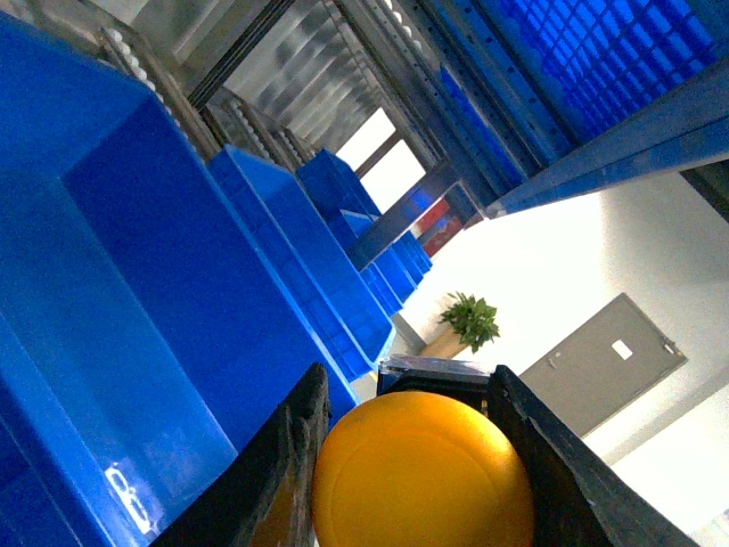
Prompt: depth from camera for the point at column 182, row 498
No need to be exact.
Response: 44 centimeters

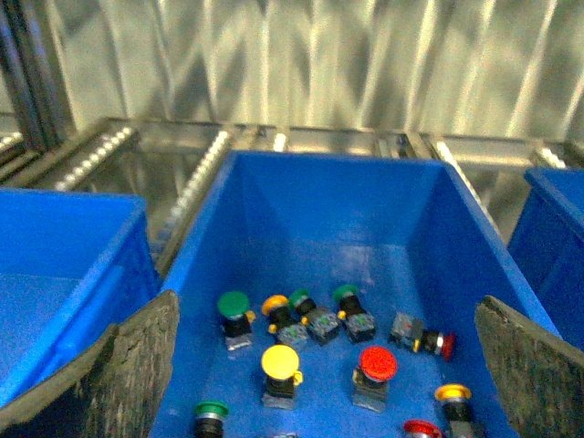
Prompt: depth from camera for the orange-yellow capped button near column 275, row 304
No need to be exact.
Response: 52 centimeters

